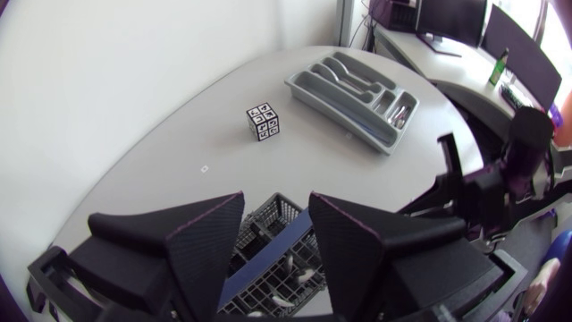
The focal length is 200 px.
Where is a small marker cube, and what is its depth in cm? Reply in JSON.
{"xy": [261, 115], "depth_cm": 48.8}
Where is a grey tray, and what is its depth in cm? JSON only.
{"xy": [368, 102], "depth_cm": 55.0}
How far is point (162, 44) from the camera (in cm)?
46.8
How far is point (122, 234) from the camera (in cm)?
3.8
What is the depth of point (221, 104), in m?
0.62
